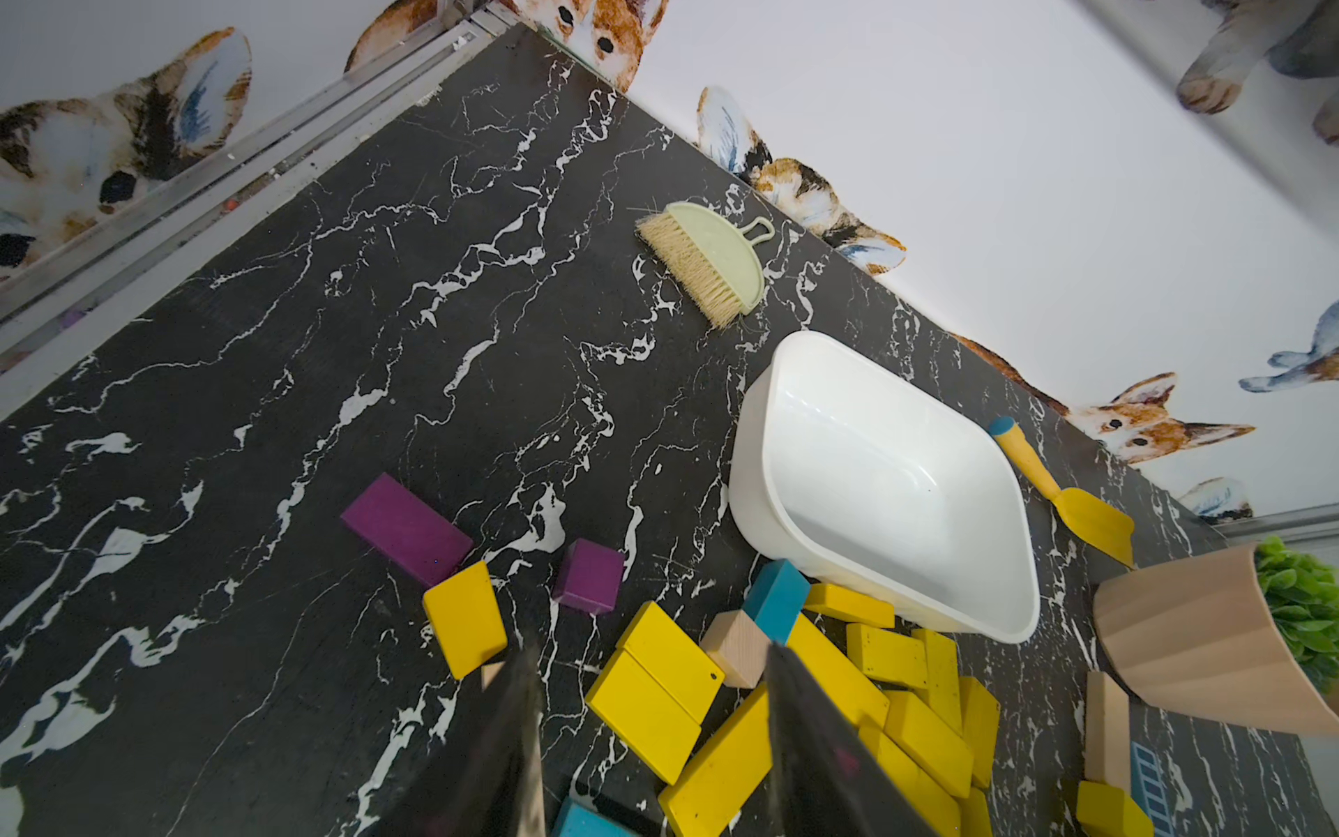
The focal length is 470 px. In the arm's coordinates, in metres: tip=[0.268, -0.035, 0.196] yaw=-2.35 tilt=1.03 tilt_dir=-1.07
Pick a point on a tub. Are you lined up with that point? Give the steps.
Tub: pixel (751, 471)
Spot straight below the gripper: (501, 676)
Gap right in the image ≈ 0.134 m
Gap up in the image ≈ 0.110 m
Image right, in the arm's axes = (cos(yaw), sin(yaw)) = (cos(-2.35), sin(-2.35)) = (-0.703, -0.711)
Image up, in the arm's axes = (-sin(yaw), cos(yaw)) = (0.711, -0.703)
Move = gap right · image right + gap up · image up = 0.134 · (-0.703, -0.711) + 0.110 · (0.711, -0.703) = (-0.016, -0.173) m
Goal = tip + move = (0.268, -0.035) + (-0.016, -0.173) = (0.252, -0.208) m
Distance to move = √((-0.016)² + (-0.173)²) = 0.174 m
Lined up (within 0.02 m)? 0.174 ≥ 0.02, so no
